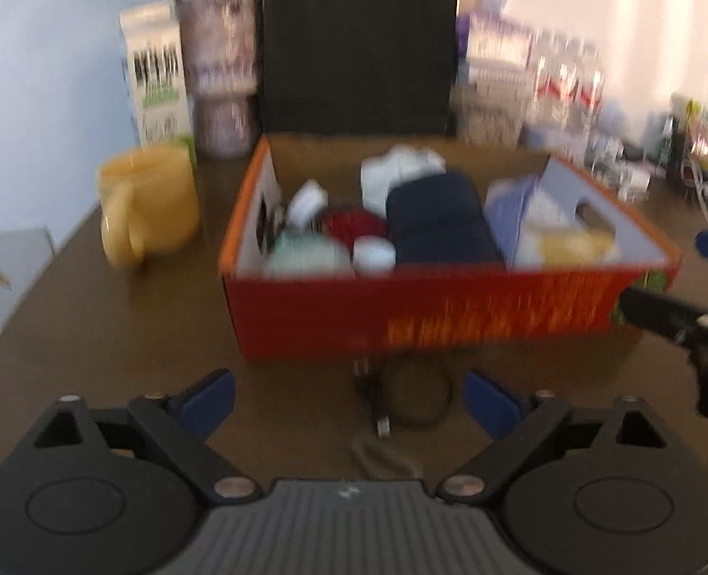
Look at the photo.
camera to point <358, 35> distance pls
(in cm) A rough figure will do. 44
depth of point <337, 386>
(in cm) A rough figure will do. 23
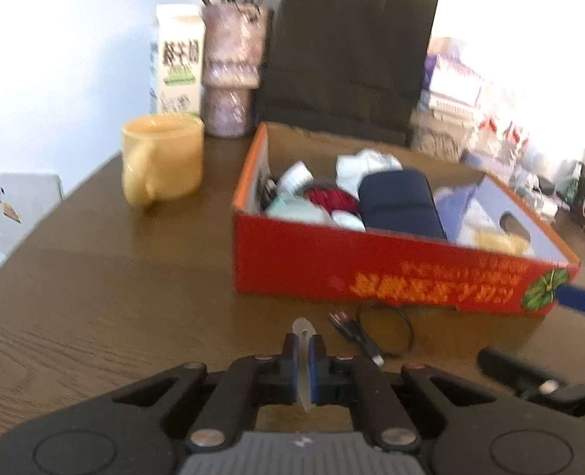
camera to point <217, 419> distance pls
(in cm) A rough figure will do. 6
depth of point <328, 83>
(in cm) A rough figure will do. 50
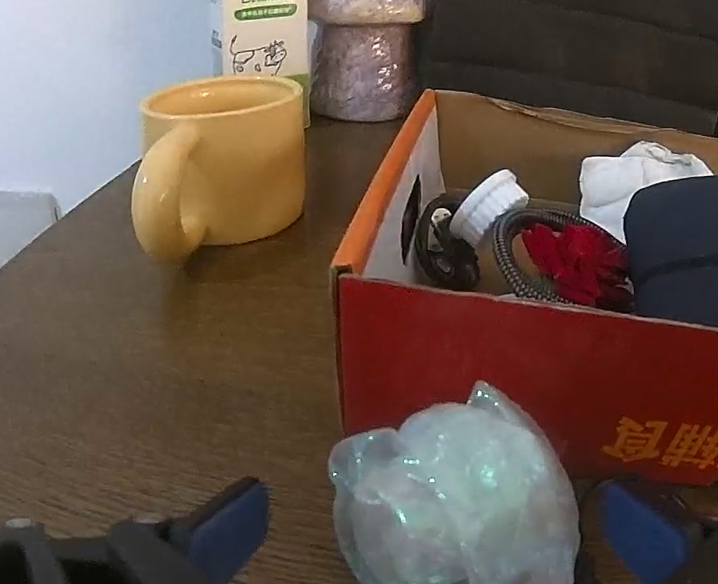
camera to point <251, 142> distance pls
(in cm) A rough figure will do. 30
depth of point <308, 549>
(in cm) A rough figure will do. 17
